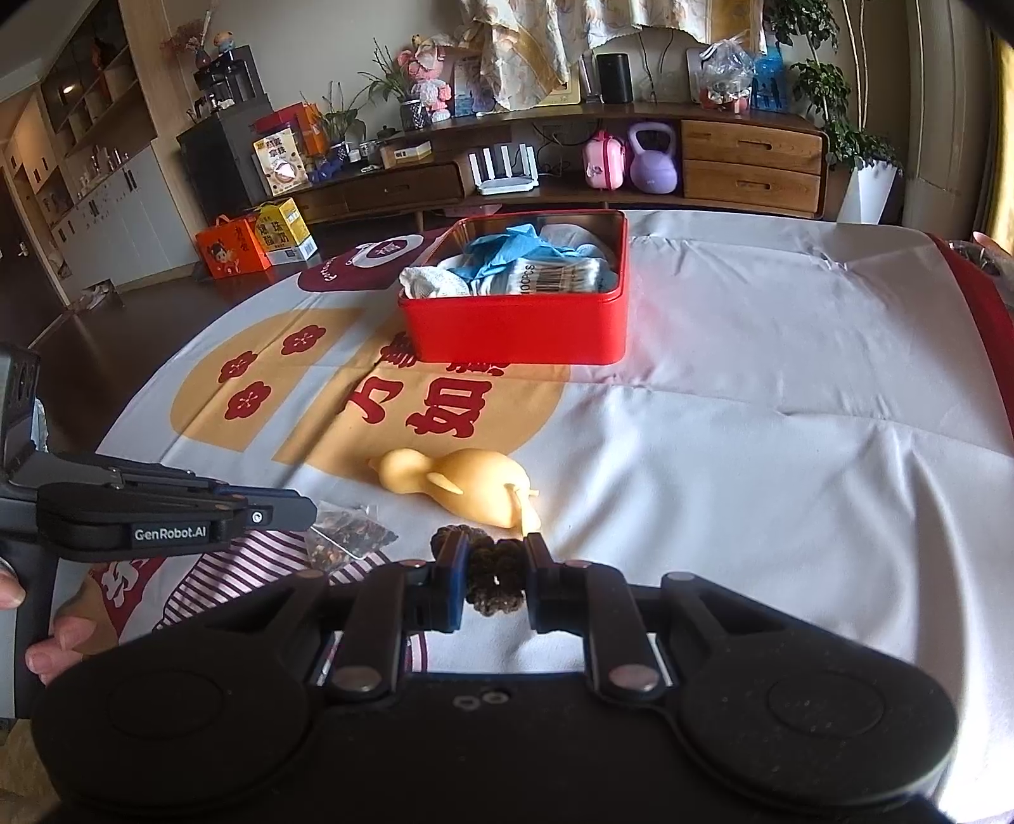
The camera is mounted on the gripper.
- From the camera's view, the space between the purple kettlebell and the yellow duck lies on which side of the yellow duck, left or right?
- right
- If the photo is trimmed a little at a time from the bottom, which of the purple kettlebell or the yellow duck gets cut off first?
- the yellow duck
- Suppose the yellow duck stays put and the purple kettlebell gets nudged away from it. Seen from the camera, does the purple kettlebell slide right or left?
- right
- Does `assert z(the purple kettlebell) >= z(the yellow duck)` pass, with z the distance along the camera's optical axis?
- yes
